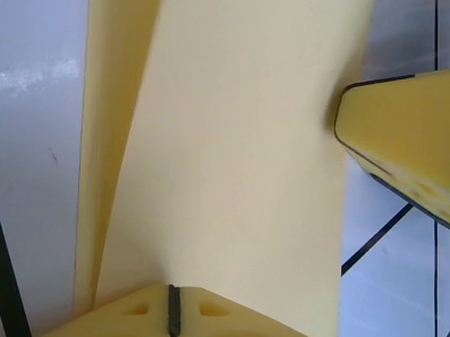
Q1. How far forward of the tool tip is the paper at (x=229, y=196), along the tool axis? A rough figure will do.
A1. 2cm.

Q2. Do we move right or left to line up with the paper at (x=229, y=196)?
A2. Right.

